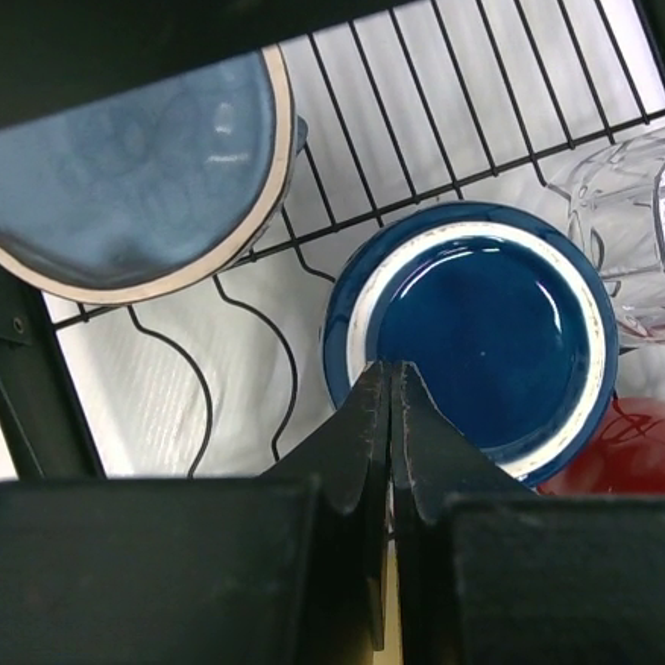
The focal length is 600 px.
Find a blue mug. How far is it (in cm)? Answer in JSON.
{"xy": [472, 292], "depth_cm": 16.1}
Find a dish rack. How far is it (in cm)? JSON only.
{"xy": [475, 91], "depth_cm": 25.9}
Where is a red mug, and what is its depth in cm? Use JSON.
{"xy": [650, 445], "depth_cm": 19.8}
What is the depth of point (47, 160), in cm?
15.3
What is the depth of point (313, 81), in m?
0.25
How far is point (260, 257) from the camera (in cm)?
24.7
